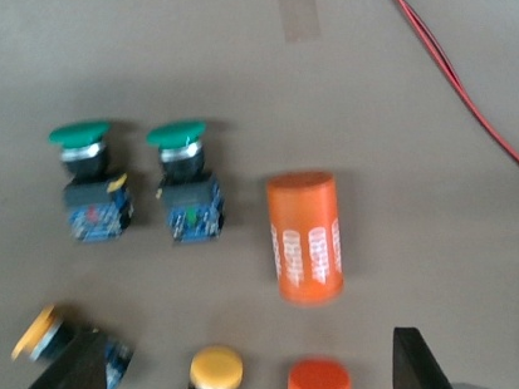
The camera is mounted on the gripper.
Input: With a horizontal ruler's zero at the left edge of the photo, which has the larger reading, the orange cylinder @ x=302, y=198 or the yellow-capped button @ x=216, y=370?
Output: the orange cylinder
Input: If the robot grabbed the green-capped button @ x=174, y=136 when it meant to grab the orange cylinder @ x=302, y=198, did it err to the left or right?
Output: left
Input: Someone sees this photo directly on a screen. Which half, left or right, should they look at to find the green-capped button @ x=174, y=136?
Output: left
